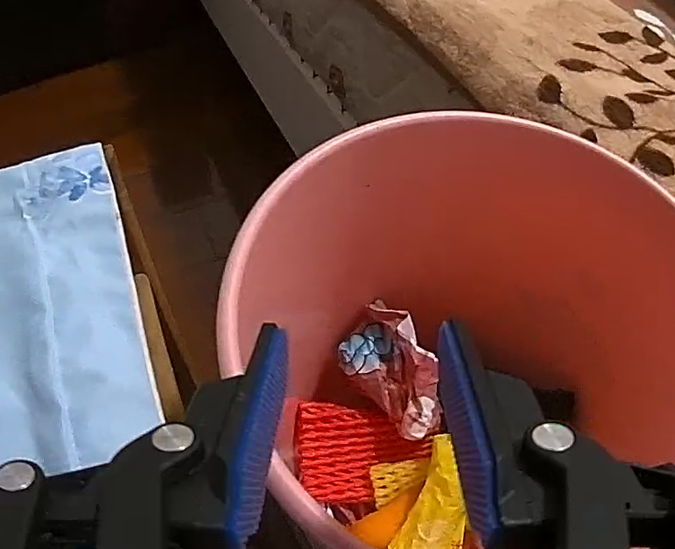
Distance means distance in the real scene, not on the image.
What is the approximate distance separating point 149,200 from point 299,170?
764 millimetres

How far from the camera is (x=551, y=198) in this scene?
0.27 metres

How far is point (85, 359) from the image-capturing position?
201 mm

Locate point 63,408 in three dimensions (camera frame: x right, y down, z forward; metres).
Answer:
(-0.107, 0.055, 0.188)

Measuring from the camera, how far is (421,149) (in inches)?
10.03

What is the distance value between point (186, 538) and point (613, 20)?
1.460 feet

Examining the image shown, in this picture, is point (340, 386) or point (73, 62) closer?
point (340, 386)

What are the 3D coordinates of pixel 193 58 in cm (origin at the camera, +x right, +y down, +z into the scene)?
(-33.7, -48.8, 113.8)

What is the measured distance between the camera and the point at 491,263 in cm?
30.7

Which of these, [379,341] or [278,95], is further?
[278,95]

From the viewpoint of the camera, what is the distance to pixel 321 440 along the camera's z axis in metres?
0.33

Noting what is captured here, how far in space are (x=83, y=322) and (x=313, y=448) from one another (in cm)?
16.8

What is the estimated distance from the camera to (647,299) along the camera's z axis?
0.25m

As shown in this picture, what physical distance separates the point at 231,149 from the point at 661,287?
0.86 metres

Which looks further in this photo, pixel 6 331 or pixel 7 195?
pixel 7 195

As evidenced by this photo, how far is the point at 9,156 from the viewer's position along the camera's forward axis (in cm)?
95.1

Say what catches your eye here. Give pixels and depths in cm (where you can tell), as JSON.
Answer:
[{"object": "pink bin", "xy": [492, 126], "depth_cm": 25.2}, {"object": "red foam net", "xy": [343, 446]}, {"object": "yellow wrapper", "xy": [435, 516], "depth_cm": 27.8}, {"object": "bed", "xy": [623, 60], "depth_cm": 32.8}, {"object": "crumpled pink-and-white wrapper", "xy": [391, 367], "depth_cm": 32.7}]

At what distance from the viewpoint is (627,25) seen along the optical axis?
35.0 centimetres
